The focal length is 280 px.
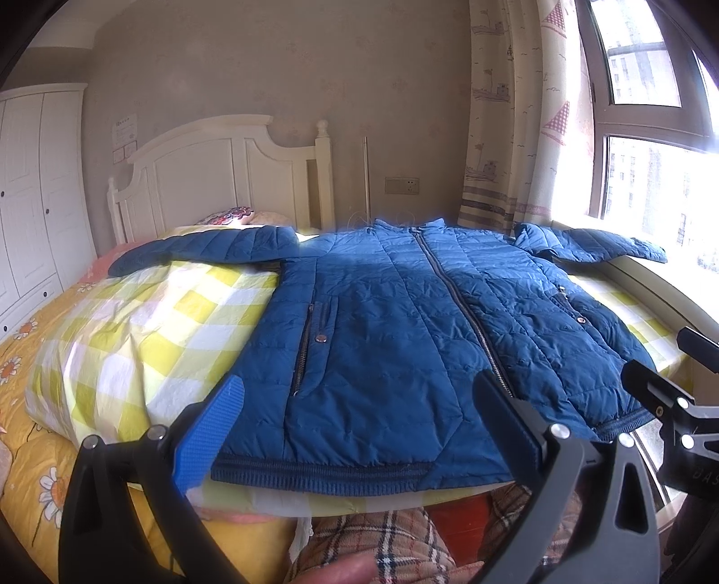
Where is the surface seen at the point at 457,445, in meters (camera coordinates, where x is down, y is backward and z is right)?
(0.108, -0.170, 0.072)

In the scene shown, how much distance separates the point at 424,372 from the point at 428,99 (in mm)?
1404

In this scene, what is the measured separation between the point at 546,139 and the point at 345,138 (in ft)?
3.134

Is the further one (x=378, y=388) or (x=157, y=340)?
(x=157, y=340)

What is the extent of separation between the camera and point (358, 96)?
111.9 centimetres

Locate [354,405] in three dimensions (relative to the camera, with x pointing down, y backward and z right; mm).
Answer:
(87, -207, -3)

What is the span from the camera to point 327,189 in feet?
4.251

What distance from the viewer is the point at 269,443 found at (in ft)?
0.576

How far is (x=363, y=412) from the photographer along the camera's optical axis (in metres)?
0.200

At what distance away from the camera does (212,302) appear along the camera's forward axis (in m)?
0.403

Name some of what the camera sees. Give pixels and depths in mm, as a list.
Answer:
- yellow-and-white checked sheet (148,323): 298 mm
- blue quilted jacket (395,323): 304 mm

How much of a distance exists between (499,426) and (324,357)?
206 millimetres

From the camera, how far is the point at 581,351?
0.224m

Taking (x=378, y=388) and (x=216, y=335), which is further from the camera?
(x=216, y=335)

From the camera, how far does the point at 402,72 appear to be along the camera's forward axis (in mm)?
1044

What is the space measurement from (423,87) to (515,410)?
4.940 ft

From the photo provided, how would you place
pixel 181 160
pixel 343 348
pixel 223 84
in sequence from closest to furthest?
pixel 343 348 < pixel 223 84 < pixel 181 160

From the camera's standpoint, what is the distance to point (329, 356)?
0.267 metres
